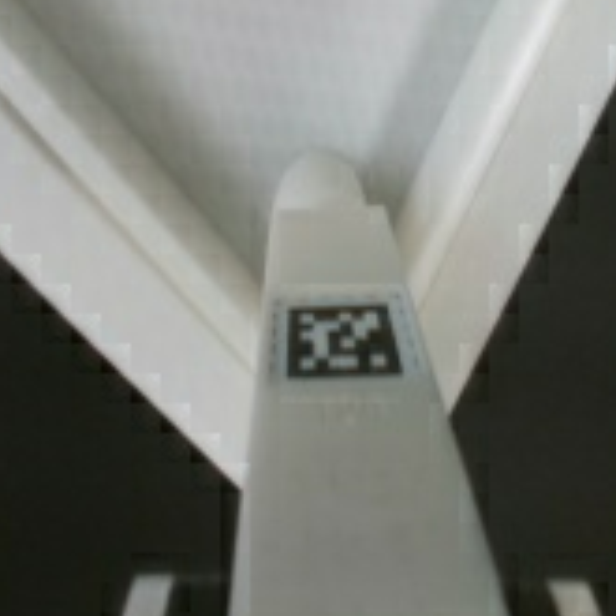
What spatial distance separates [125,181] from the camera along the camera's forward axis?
6.49 inches

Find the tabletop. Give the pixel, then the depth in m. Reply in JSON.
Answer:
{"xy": [192, 9], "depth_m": 0.181}

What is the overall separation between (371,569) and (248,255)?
13.5cm

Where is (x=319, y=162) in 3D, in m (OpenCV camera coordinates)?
(0.004, -0.026, 0.189)

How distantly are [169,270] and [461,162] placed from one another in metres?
0.086

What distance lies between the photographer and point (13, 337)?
200mm

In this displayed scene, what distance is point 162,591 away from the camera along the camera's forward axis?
81 mm

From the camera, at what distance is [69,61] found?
180 mm

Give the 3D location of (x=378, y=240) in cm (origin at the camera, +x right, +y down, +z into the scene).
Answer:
(1.6, -0.8, 13.0)

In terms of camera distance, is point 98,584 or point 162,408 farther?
point 98,584

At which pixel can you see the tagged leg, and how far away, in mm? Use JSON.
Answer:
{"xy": [349, 420], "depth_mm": 88}

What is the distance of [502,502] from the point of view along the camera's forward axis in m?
0.228

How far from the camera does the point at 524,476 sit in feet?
0.743

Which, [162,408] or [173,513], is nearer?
[162,408]

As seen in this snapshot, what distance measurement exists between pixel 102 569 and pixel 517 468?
15.8 centimetres

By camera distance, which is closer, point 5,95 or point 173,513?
point 5,95

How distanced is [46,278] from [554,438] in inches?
7.05

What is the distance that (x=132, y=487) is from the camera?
0.215m

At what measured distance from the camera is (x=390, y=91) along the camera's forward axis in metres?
0.191
